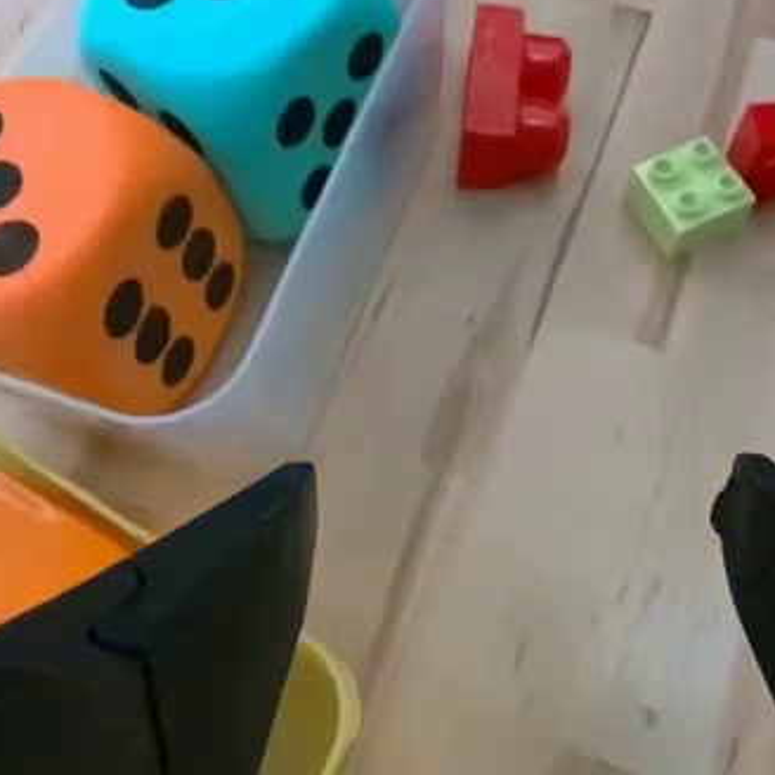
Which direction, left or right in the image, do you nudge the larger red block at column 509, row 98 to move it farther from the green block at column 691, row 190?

left

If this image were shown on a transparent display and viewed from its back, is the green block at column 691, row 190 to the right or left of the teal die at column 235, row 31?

left

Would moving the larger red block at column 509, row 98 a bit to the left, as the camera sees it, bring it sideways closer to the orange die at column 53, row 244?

yes

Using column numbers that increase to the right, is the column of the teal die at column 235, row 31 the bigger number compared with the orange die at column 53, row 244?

yes

